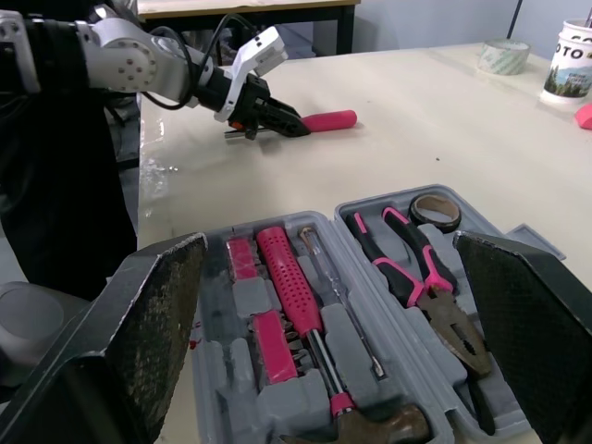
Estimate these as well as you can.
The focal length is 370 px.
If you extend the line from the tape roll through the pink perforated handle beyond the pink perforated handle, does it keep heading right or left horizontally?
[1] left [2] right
1
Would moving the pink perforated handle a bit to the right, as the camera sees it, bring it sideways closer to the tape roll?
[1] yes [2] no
1
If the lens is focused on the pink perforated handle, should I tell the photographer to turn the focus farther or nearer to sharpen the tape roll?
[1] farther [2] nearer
1
